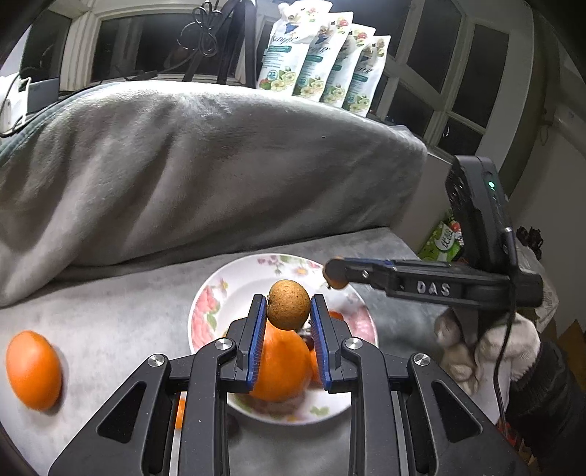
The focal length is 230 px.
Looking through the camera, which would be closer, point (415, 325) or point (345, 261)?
point (345, 261)

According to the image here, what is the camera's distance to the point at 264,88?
0.344 meters

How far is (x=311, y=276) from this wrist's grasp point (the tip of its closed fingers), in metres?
0.127

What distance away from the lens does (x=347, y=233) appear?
38.8 centimetres

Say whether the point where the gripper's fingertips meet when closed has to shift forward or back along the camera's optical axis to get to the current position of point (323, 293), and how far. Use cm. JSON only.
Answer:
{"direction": "forward", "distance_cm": 11.6}

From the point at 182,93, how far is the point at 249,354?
7.80 inches

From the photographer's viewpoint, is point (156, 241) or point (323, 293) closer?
point (156, 241)

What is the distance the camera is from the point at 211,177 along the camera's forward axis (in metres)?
0.200

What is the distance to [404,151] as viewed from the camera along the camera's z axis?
31.7cm

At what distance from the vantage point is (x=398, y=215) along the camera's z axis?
443mm

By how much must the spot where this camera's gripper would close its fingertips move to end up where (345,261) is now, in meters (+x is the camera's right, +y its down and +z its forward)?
(0.047, -0.019, 0.051)

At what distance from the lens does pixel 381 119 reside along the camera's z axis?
46.43 inches

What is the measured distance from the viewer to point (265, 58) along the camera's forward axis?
32.5 cm

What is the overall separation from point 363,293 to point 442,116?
6.364 feet

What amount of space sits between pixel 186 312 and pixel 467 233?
10.41 inches

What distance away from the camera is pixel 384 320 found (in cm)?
25.6

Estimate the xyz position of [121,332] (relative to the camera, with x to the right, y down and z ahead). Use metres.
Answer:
(-0.163, 0.087, 0.161)

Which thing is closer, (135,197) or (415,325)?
(135,197)

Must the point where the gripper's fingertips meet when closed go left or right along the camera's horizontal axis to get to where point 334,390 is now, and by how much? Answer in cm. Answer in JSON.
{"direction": "right", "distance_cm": 1.7}

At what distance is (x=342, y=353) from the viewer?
7.7 cm

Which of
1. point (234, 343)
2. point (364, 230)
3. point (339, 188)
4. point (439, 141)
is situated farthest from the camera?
point (439, 141)

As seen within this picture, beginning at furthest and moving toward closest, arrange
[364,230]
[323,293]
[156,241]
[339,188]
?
[364,230] → [339,188] → [323,293] → [156,241]

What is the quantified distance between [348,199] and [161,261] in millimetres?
273

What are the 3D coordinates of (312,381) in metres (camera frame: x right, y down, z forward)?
(0.021, 0.122, 0.172)

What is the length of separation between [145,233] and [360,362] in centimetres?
21.8

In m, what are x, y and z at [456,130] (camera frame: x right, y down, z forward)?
(1.382, -0.934, 1.296)

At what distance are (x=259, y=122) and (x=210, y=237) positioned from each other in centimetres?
14.0
